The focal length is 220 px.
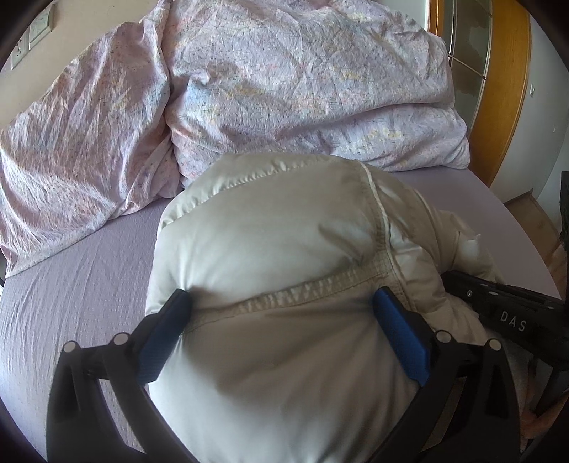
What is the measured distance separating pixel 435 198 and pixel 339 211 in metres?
0.28

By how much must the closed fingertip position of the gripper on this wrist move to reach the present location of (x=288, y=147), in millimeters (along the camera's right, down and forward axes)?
(7, -153, 159)

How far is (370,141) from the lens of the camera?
0.30 m

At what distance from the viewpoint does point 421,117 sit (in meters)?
0.29

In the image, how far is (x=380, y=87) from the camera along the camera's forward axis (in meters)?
0.24

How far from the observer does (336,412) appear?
70 mm

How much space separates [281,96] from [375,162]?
174 mm

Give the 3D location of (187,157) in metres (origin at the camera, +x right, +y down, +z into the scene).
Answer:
(-0.128, -0.101, 0.261)

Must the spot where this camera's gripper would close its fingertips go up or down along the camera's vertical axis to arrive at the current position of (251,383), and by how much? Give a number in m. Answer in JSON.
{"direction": "down", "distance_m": 0.032}

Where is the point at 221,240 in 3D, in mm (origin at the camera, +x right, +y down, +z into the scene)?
(-32, 4, 110)

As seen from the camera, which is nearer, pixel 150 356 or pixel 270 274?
pixel 150 356

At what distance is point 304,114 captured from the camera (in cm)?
25.6

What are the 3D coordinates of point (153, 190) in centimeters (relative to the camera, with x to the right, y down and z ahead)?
(-18.1, -6.0, 26.3)

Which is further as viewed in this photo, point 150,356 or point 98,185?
point 98,185

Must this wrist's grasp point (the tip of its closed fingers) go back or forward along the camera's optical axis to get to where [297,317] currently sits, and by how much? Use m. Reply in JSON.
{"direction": "back", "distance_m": 0.032}

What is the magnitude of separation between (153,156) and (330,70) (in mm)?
268

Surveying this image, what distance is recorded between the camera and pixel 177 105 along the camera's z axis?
24.1cm

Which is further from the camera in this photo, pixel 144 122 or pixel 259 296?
pixel 144 122

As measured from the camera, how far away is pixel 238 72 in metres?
0.23

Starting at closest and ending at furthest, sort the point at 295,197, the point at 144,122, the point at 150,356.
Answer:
the point at 150,356, the point at 295,197, the point at 144,122

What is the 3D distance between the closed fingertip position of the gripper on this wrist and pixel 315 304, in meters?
0.03

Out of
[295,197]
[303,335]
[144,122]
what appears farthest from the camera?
[144,122]

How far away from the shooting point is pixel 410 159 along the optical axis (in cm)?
32.1

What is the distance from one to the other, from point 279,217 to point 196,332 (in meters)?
0.07

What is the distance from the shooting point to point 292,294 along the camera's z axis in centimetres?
10.3

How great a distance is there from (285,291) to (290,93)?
0.26 metres

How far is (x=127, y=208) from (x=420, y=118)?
1.649 ft
